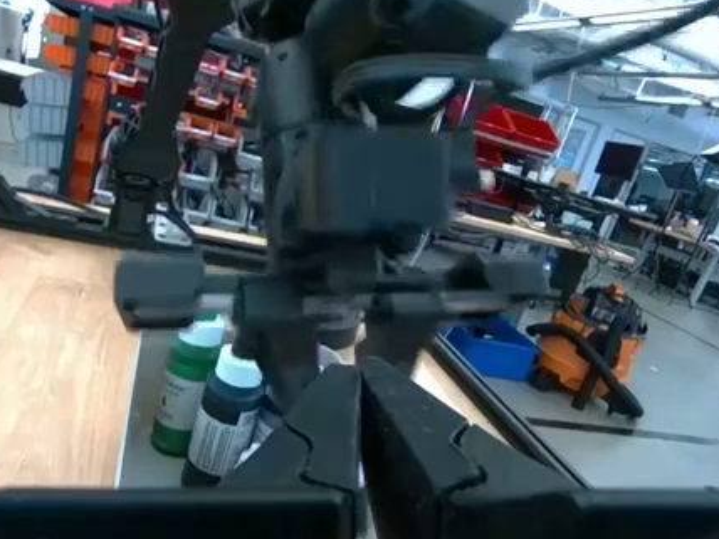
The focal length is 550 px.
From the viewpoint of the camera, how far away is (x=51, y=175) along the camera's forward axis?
7.475 feet

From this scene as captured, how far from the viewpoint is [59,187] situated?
2.286 metres

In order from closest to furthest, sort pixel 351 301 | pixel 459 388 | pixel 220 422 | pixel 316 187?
pixel 316 187, pixel 351 301, pixel 220 422, pixel 459 388

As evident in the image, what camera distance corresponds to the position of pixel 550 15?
4948 millimetres

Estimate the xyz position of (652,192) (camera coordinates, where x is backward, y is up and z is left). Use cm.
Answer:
(-478.4, 63.9, -241.3)

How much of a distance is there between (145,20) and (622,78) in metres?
4.424

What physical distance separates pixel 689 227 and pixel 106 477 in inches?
221.17

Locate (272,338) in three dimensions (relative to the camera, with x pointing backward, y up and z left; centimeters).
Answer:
(-22.4, -2.9, 3.7)

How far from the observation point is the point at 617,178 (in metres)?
4.419

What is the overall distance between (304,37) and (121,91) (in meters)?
2.155

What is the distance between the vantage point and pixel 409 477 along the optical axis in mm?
71

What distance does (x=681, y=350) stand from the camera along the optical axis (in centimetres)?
415.0

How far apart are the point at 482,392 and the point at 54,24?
93.60 inches

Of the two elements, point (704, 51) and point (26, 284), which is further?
point (704, 51)

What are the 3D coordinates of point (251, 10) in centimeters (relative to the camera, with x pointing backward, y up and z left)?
(-25.4, 12.2, 5.2)

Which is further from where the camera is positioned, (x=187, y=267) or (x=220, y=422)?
(x=220, y=422)

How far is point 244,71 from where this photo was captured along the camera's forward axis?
202.6 centimetres

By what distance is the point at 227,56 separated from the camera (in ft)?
6.544

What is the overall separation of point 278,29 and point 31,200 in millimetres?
573

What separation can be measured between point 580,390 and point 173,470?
2.662 metres

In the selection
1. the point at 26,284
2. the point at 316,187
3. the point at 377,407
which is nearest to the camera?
the point at 377,407

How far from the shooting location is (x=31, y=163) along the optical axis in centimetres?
228.2

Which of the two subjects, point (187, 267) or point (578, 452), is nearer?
point (187, 267)
